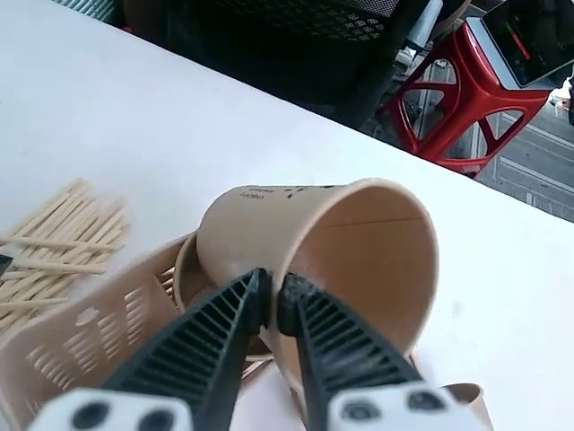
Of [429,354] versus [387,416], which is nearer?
[387,416]

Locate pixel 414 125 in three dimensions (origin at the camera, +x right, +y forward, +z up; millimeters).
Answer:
(381, 1288, 288)

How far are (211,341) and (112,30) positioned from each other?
1.377 ft

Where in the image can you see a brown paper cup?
(359, 242)

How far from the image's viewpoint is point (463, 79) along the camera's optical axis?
101.3 cm

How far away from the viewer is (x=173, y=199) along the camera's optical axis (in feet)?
1.18

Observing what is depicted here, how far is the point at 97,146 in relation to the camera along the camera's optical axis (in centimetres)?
36.0

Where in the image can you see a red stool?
(448, 99)

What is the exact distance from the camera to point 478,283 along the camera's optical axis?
1.338 feet

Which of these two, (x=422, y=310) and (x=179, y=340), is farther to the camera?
(x=422, y=310)

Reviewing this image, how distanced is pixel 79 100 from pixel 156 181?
10.7 cm

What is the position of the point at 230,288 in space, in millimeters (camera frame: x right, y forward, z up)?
(-19, 118, -21)

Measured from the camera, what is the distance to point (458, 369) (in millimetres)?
372

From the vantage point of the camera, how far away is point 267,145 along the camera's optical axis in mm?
407

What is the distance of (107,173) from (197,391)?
314 mm

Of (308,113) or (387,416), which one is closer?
(387,416)

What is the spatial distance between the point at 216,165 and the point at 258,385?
19.9 cm

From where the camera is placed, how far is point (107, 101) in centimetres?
38.1

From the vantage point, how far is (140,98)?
15.41 inches
